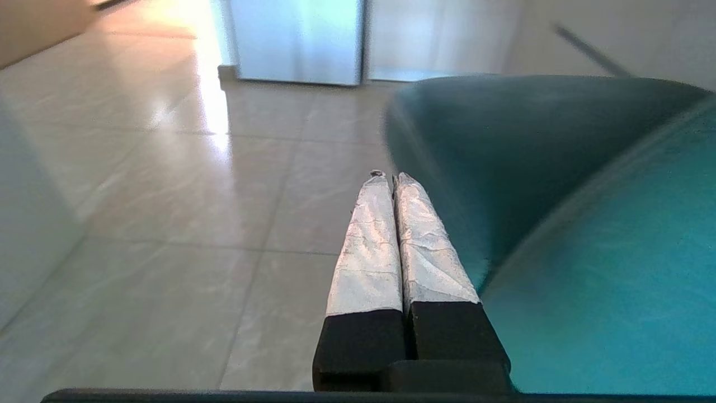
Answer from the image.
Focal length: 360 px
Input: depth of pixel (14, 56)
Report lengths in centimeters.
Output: The depth is 187.6 centimeters.
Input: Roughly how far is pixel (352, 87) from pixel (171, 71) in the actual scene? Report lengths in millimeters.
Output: Roughly 945 millimeters.
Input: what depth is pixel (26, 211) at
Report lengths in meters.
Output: Maybe 0.837 meters.
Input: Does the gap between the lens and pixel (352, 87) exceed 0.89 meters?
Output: Yes.
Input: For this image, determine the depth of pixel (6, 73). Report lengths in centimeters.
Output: The depth is 173.0 centimeters.
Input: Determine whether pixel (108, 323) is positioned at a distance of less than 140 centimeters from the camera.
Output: Yes.
